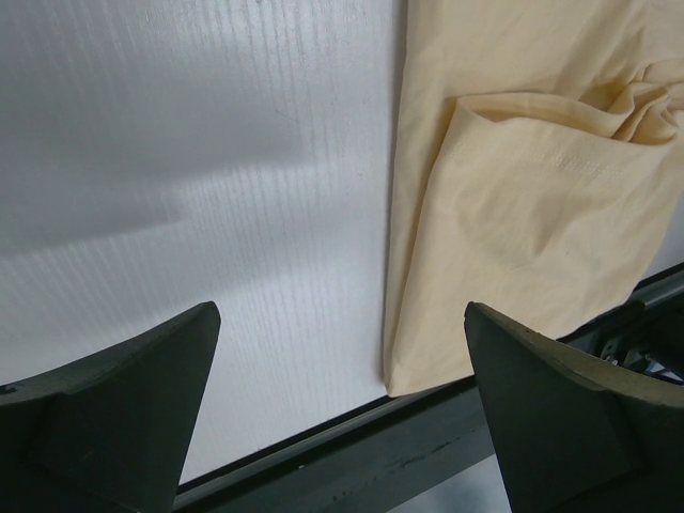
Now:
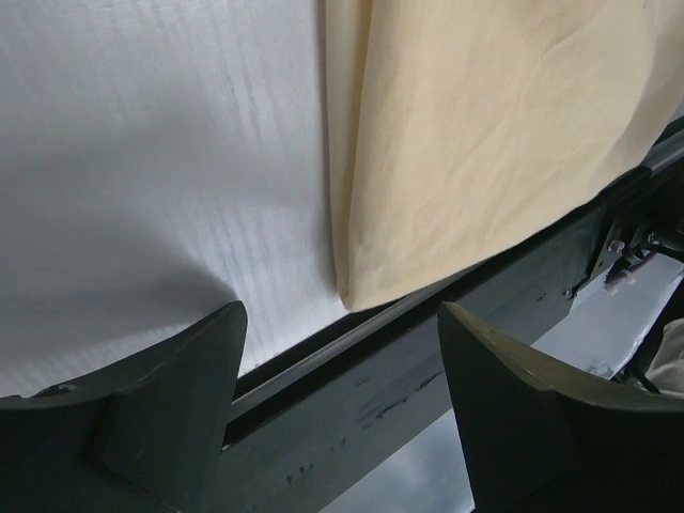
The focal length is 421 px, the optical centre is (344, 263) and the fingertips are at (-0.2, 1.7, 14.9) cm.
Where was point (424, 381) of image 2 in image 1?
[439, 445]
